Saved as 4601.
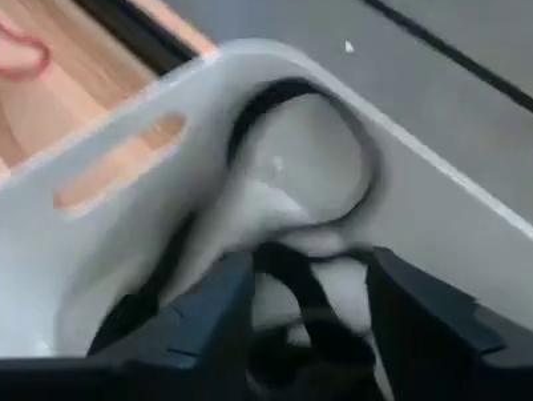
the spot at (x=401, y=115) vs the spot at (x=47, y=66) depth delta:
1.181 m
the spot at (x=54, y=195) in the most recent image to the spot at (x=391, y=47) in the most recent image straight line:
1.674 m
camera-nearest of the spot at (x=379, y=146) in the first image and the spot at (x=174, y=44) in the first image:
the spot at (x=379, y=146) in the first image
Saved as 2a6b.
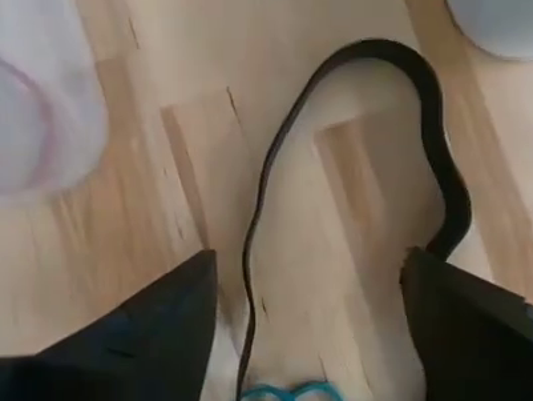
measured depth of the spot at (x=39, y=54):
0.145 m
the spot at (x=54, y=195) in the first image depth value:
0.143 m
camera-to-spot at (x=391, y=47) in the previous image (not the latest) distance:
1.617 m
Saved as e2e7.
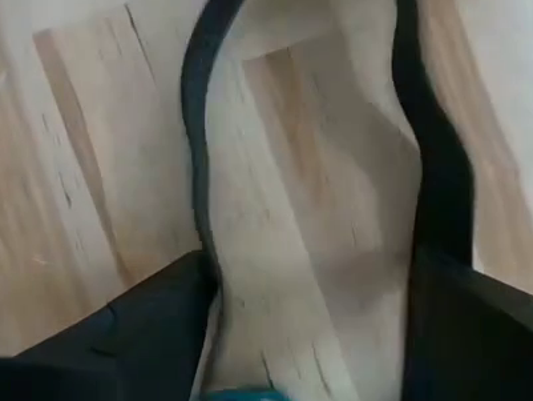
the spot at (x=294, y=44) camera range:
0.107 m
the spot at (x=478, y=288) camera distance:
0.080 m
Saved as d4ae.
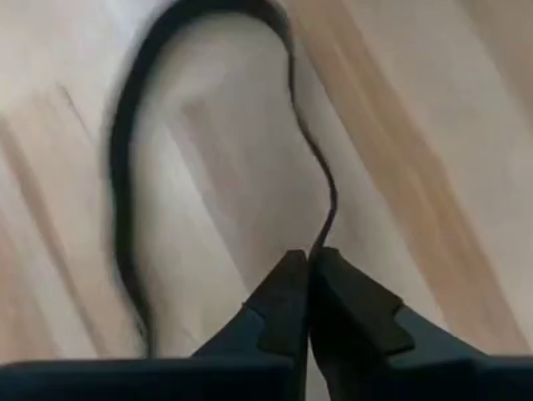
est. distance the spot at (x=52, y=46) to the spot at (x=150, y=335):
0.088 m
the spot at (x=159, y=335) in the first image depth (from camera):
0.062 m
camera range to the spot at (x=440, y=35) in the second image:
0.145 m
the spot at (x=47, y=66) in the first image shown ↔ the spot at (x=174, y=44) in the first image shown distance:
0.078 m
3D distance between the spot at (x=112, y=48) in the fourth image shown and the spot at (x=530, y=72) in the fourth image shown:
0.117 m
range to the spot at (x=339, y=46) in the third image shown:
0.107 m
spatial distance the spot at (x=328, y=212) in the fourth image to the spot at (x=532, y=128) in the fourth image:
0.059 m
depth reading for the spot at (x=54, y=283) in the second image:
0.144 m
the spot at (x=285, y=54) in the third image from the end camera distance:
0.145 m
